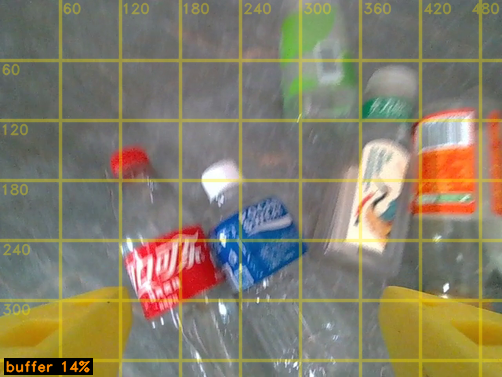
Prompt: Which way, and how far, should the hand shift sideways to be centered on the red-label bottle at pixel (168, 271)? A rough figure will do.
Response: 2 inches left

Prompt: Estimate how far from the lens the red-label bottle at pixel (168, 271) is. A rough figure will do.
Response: 8 inches

